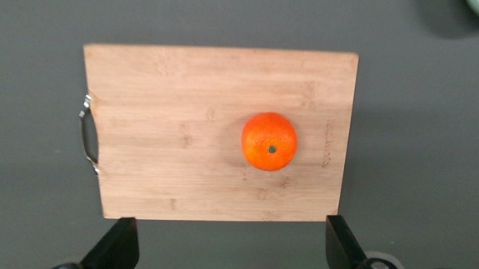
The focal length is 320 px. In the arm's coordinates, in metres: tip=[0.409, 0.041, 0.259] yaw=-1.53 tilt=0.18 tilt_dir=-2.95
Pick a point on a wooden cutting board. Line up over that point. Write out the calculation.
Wooden cutting board: at (172, 107)
Going straight down, the gripper lands at: (239, 109)
Gap right in the image ≈ -0.085 m
Gap up in the image ≈ 0.006 m
Image right, in the arm's axes = (cos(yaw), sin(yaw)) = (cos(-1.53), sin(-1.53)) = (0.041, -0.999)
Image up, in the arm's axes = (-sin(yaw), cos(yaw)) = (0.999, 0.041)
Move = gap right · image right + gap up · image up = -0.085 · (0.041, -0.999) + 0.006 · (0.999, 0.041) = (0.003, 0.085) m
Goal = tip + move = (0.409, 0.041) + (0.003, 0.085) = (0.412, 0.126) m
Length of the move = √(0.003² + 0.085²) = 0.085 m
Lined up before moving (within 0.02 m)? 0.085 ≥ 0.02, so no
